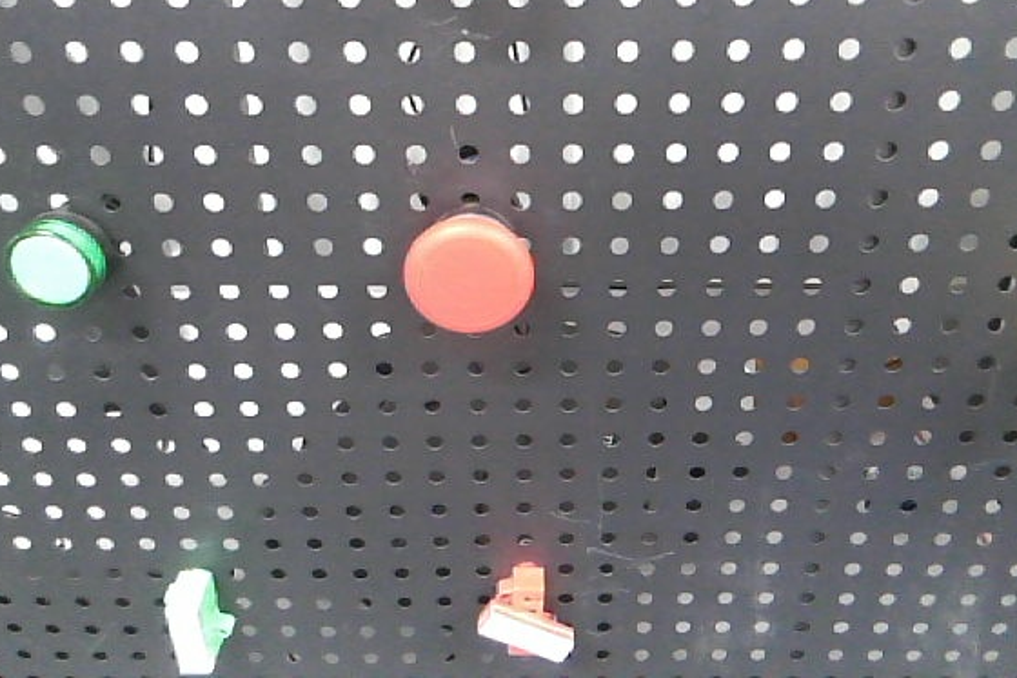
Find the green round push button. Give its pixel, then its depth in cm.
(57, 260), 27.2 cm
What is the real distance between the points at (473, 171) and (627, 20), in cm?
6.5
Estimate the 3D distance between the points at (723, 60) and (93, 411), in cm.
24.4
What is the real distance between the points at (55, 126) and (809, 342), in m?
0.249
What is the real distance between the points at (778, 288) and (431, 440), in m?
0.132
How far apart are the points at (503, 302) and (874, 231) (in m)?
0.121
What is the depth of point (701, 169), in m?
0.273
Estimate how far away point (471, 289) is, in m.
0.266
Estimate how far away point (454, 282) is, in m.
0.265
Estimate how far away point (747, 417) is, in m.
0.317
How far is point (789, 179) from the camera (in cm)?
27.5
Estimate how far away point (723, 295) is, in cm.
29.4
